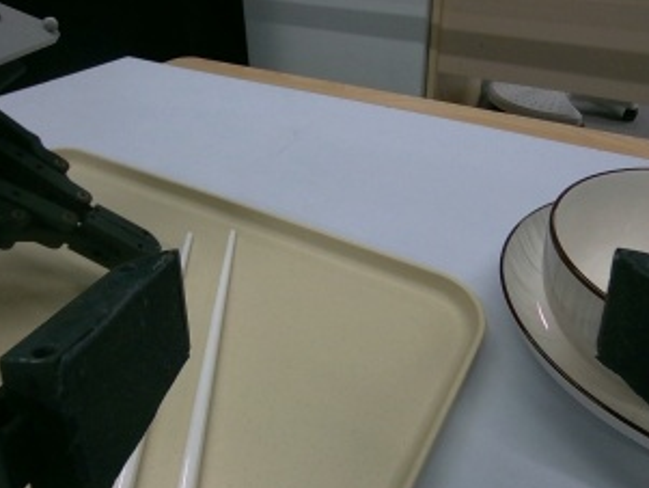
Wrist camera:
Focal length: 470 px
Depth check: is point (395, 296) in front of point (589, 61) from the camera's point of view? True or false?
True

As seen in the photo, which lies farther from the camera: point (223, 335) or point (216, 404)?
Point (223, 335) is farther.

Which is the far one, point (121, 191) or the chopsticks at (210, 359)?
Point (121, 191) is more distant.

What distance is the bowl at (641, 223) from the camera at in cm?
Its depth is about 20.9 cm.

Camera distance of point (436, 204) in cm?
It's roughly 32.3 cm from the lens.

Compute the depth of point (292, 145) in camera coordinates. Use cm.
Close to 40.7 cm.

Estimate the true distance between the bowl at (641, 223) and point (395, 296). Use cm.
Close to 12.3 cm.

